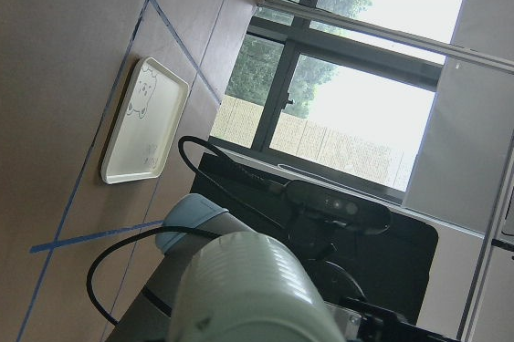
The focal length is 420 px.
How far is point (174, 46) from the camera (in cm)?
83.0
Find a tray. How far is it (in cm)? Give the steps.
Pixel: (152, 108)
Edges: (127, 180), (165, 68)
Apparent span = √((165 - 127)² + (180 - 68)²) = 118 px
Physical span ≈ 22.4 cm
Distance from the camera = focal length · physical span / apparent span = 420 · 22.4 / 118 = 79.7 cm
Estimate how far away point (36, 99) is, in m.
0.47
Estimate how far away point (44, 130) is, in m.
0.50
